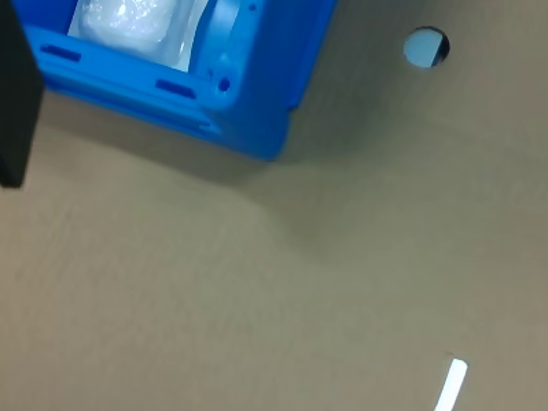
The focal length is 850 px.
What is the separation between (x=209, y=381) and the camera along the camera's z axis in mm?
404

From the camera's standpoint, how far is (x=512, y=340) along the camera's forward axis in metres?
0.40

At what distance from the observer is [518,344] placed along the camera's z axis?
394 millimetres

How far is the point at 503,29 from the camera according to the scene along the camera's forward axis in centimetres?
44.9

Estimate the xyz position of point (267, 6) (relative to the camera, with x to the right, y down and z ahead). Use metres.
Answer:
(-0.003, -0.079, 0.333)

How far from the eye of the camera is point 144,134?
451 mm

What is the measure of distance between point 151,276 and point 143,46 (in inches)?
4.62

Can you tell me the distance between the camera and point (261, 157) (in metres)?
0.42

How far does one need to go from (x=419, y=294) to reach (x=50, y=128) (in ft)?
0.70

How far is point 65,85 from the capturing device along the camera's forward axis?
1.421ft

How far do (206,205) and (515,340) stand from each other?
164 millimetres

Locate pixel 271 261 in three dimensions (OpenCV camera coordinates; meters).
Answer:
(-0.001, 0.028, 0.420)

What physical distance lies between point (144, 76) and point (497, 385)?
0.22 metres

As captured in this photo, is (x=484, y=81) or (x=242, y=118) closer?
(x=242, y=118)

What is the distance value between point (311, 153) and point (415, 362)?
118 millimetres

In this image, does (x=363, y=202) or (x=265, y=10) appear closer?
(x=265, y=10)

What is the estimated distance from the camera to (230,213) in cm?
43.1

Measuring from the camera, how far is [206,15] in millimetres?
454

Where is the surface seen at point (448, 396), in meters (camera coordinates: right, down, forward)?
(0.080, 0.088, 0.390)

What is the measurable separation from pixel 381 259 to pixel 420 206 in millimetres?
34

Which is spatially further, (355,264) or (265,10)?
(355,264)
